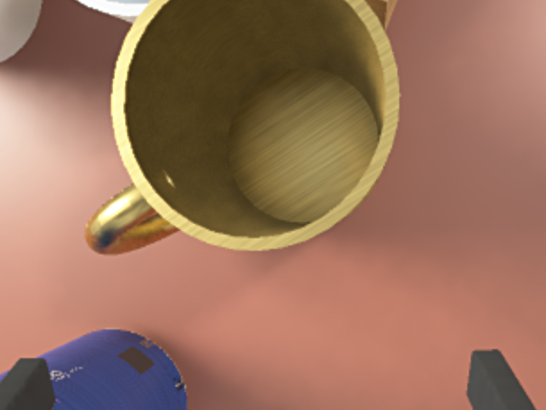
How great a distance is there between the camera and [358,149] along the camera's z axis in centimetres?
21.9

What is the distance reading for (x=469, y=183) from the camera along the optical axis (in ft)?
0.71

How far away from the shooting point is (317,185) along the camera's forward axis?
222 mm

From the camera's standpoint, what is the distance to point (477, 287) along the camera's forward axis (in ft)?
0.70

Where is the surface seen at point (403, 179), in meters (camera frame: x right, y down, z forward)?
(0.053, -0.010, 0.220)

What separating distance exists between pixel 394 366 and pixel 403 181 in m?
0.08

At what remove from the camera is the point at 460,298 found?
0.708 feet

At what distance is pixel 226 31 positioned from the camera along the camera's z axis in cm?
16.5

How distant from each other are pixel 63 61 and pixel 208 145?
9.0 cm

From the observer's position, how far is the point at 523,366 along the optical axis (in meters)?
0.21

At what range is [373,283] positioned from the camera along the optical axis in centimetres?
22.2

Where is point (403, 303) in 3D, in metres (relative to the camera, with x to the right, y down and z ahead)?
(0.054, 0.041, 0.220)
